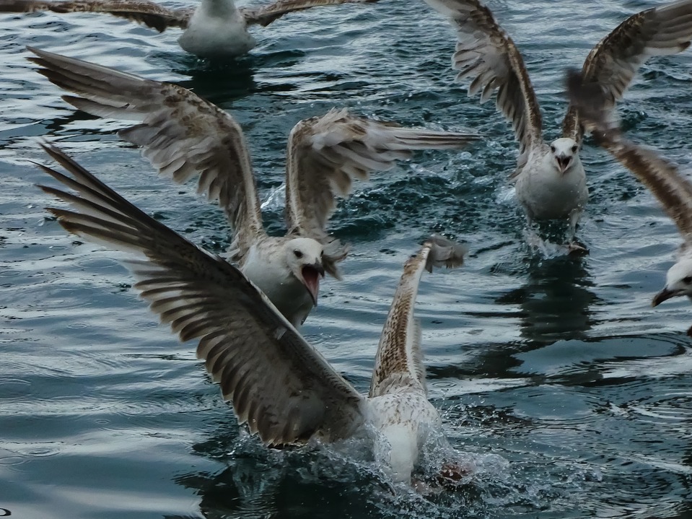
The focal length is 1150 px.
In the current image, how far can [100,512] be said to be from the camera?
4918 mm

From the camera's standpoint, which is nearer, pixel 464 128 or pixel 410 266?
pixel 410 266

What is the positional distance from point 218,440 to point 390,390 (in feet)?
3.00

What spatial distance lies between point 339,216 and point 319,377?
12.8 ft

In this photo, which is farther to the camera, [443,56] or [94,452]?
[443,56]

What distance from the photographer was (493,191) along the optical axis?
31.3 ft

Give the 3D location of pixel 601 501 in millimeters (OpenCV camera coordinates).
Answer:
(1107, 1048, 4980)

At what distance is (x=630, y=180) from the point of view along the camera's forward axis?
9695mm

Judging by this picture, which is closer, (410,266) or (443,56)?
(410,266)

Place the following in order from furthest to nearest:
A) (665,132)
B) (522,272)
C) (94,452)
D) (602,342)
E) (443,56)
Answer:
(443,56), (665,132), (522,272), (602,342), (94,452)

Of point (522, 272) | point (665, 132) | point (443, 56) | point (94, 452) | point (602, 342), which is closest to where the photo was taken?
point (94, 452)

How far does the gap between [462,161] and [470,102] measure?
1589 mm

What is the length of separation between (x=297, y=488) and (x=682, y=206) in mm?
3062

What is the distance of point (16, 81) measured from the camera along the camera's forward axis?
12743 millimetres

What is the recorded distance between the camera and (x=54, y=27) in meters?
14.9

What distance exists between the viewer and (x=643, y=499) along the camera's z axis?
4.99 meters

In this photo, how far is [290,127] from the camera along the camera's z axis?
35.3 feet

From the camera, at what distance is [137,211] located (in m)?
4.72

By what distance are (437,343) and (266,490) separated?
1.95 metres

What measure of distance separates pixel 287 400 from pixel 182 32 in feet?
29.2

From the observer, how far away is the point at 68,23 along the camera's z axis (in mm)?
15220

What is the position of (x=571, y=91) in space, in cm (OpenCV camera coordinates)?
(129, -96, 659)

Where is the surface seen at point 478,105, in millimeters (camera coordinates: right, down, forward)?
(1314, -1528, 11367)
